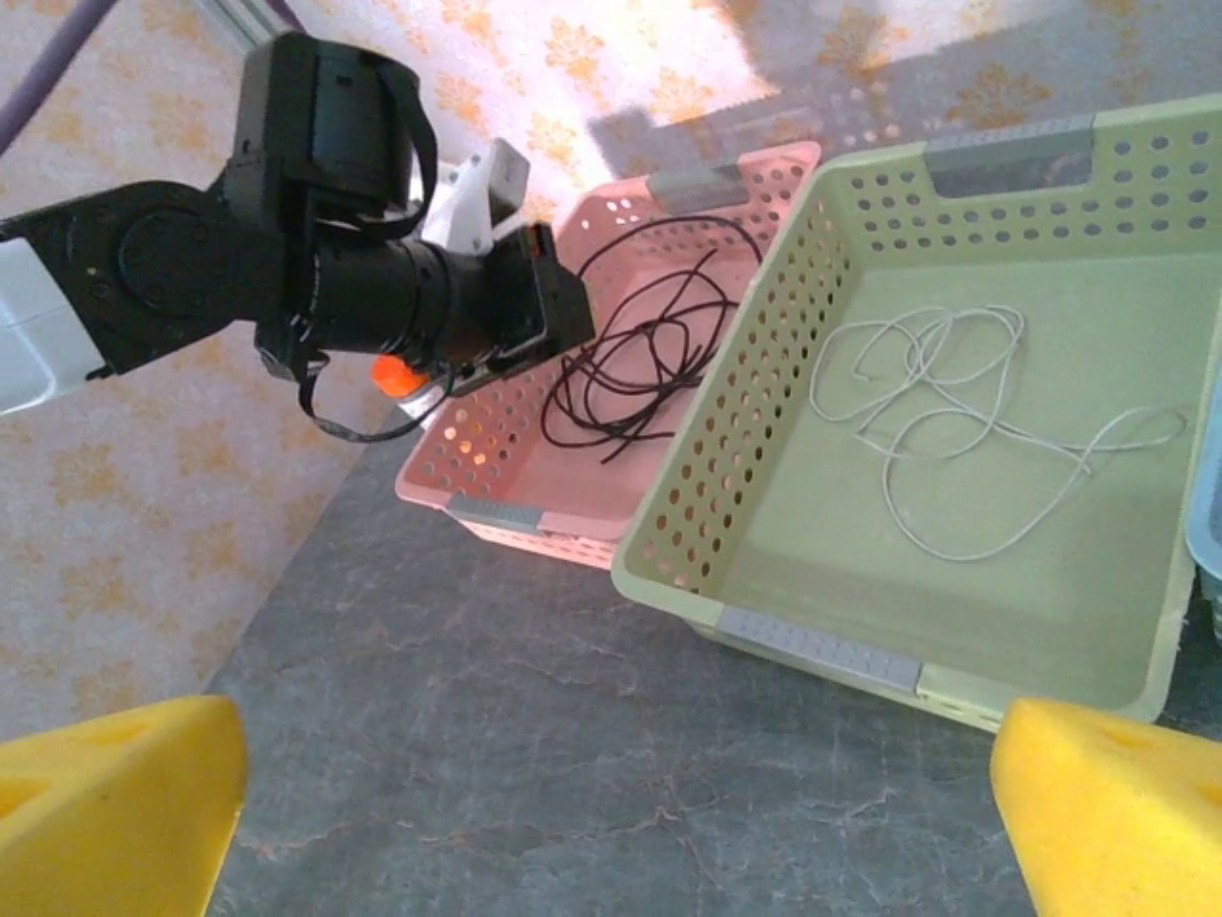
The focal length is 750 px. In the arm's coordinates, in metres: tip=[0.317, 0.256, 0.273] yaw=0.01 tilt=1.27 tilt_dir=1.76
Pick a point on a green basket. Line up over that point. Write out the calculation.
Green basket: at (821, 650)
Going straight down, the gripper lands: below the picture
Error right in the picture ~ -0.015 m
Error up in the picture ~ 0.096 m
Picture right, in the arm's axes = (cos(yaw), sin(yaw)) = (cos(0.01), sin(0.01)) = (1.000, 0.010)
Picture up, in the arm's axes = (-sin(yaw), cos(yaw)) = (-0.010, 1.000)
Move = error right * picture right + error up * picture up = -0.015 * (1.000, 0.010) + 0.096 * (-0.010, 1.000) = (-0.016, 0.096) m
Goal = tip + move = (0.317, 0.256) + (-0.016, 0.096) = (0.301, 0.352) m
Distance to move = sqrt((-0.016)**2 + 0.096**2) = 0.097 m
Lined up before moving (within 0.02 m)? 0.097 >= 0.02, so no
